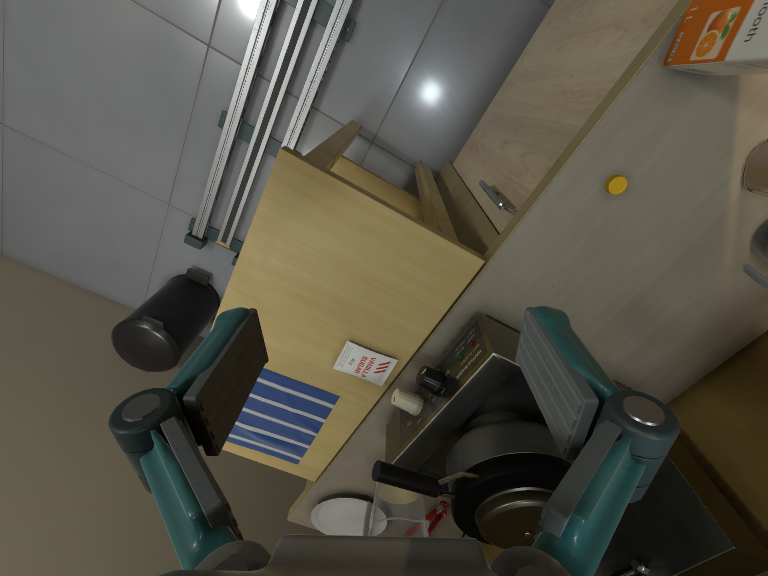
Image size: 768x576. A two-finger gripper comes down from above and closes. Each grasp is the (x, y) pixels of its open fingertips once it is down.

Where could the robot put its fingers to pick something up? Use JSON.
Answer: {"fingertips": [[603, 199], [625, 167]]}

